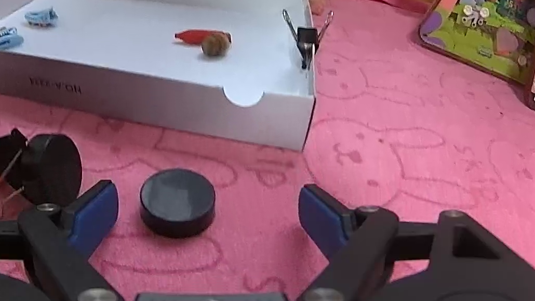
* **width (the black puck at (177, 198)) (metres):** 0.032
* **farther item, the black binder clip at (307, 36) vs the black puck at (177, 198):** black binder clip
